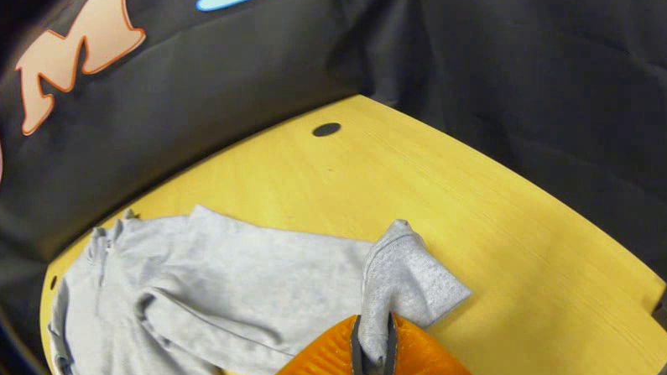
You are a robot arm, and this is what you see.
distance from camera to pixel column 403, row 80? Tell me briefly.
I'd say 73.9 cm.
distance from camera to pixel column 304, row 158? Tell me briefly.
I'd say 46.9 cm.
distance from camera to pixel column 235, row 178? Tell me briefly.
I'd say 48.2 cm.
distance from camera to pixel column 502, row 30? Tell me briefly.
I'd say 47.7 cm.
